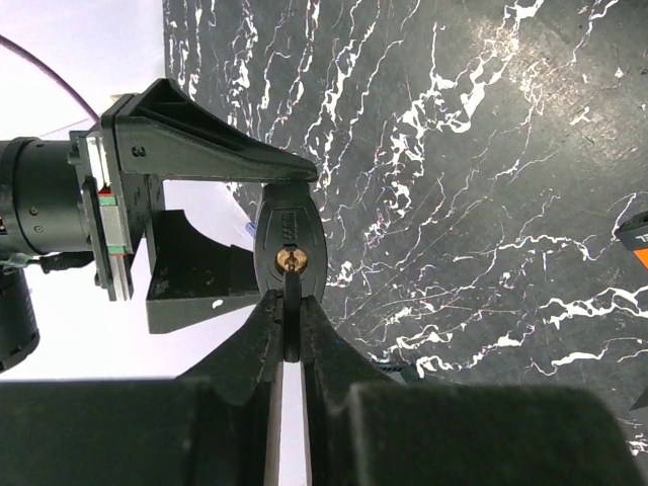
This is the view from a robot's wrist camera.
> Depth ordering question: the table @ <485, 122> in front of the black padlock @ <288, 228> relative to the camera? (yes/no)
No
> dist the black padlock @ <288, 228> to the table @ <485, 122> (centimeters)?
Straight line: 25.9 centimeters.
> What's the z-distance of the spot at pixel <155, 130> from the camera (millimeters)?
Depth: 164 millimeters.
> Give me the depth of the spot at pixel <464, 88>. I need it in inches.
Roughly 14.4 inches from the viewpoint.
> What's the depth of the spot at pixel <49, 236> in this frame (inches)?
7.8 inches.
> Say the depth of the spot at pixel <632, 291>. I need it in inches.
Somewhere near 13.3 inches.
